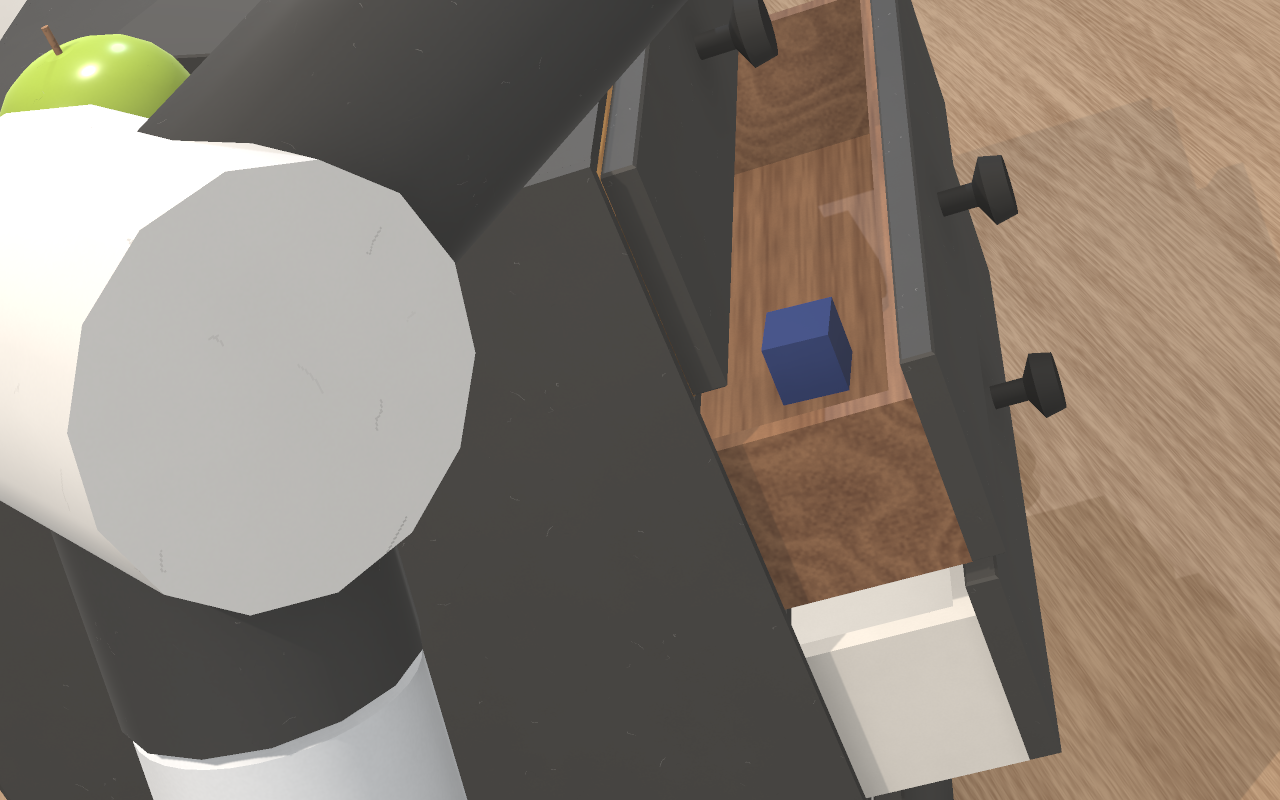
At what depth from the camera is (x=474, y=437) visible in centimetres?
75.2

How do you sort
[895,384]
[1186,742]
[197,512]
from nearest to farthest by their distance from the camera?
[197,512] < [895,384] < [1186,742]

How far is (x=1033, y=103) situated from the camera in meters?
1.453

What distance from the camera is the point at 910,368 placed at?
0.738m

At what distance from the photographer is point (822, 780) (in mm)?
831

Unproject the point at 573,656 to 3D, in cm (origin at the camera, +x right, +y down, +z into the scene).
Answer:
(-2.4, 9.1, 80.3)

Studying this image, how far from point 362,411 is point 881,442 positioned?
385 millimetres

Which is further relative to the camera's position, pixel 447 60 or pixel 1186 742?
pixel 1186 742

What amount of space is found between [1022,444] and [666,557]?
0.431 m

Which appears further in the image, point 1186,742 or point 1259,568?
point 1259,568

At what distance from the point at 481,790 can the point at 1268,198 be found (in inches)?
25.31

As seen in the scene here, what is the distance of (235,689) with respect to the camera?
0.407 m

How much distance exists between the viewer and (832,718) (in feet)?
2.712

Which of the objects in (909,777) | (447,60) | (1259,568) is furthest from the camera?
(1259,568)

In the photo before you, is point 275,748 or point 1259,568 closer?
point 275,748

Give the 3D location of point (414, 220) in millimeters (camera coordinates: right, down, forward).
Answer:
(-39, -31, 393)

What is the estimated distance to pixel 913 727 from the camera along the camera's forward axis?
82.7cm

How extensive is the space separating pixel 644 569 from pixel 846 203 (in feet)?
0.955

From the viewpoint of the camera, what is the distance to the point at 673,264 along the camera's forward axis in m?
0.720

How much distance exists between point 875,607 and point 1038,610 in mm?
74

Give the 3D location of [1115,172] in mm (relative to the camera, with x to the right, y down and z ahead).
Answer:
(282, -135, 1348)

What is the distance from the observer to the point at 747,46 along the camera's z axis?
84.8 centimetres

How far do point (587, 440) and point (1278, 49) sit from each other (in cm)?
79.8
